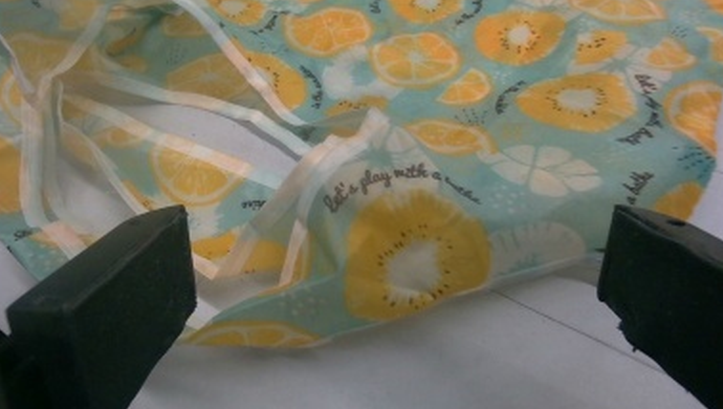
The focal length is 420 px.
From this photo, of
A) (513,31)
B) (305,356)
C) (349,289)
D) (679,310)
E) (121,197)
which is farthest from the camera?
(513,31)

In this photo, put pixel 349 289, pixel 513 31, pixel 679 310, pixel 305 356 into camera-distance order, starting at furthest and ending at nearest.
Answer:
1. pixel 513 31
2. pixel 305 356
3. pixel 349 289
4. pixel 679 310

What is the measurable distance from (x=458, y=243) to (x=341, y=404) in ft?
0.219

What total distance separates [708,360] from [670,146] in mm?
118

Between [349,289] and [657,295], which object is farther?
[349,289]

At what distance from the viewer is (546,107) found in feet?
0.600

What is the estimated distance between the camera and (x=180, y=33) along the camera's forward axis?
246 millimetres

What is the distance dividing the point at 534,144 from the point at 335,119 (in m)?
0.090

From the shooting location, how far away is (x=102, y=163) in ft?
0.635

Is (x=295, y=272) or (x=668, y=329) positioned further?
(x=295, y=272)

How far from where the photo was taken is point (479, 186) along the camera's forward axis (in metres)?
0.139

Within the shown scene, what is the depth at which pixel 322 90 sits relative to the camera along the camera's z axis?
0.710 feet

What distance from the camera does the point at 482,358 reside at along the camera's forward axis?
14.5 cm

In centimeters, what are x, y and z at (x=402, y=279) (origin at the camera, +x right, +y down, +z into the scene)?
(1.3, 2.3, 13.0)

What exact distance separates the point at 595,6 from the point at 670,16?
1.49 inches

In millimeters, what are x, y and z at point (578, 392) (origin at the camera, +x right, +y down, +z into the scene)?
(71, 61, 137)

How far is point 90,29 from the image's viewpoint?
218mm

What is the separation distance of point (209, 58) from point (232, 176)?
9.3cm

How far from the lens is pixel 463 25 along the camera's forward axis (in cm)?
23.7

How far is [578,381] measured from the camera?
0.455 ft

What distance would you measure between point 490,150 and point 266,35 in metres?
0.155

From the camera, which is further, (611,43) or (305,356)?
(611,43)

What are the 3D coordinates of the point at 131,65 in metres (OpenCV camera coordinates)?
(-0.133, -0.080, 0.235)
